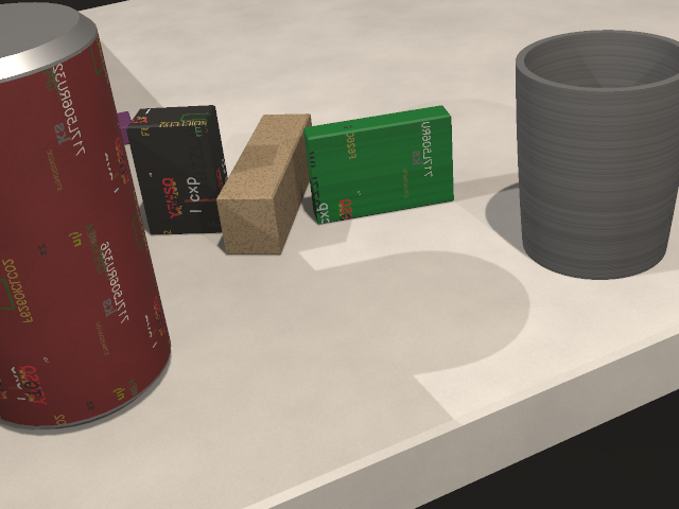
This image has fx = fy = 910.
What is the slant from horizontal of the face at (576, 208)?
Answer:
87 degrees.
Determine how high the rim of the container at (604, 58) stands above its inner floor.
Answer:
7 centimeters.
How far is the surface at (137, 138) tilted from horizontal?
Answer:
90 degrees.
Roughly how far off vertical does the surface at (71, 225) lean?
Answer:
0 degrees.
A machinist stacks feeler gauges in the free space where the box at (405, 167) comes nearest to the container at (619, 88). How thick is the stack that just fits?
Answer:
4 centimeters.
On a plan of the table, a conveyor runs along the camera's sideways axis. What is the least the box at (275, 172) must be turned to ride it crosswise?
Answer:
12 degrees.
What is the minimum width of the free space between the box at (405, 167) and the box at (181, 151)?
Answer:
4 centimeters.
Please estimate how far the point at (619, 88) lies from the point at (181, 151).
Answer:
17 centimeters.
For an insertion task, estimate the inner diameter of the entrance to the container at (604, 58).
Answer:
6 centimeters.
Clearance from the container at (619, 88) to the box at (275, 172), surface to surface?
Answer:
10 centimeters.
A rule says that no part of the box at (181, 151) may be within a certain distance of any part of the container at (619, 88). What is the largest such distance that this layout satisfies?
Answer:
12 centimeters.
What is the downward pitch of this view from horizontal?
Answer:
31 degrees.
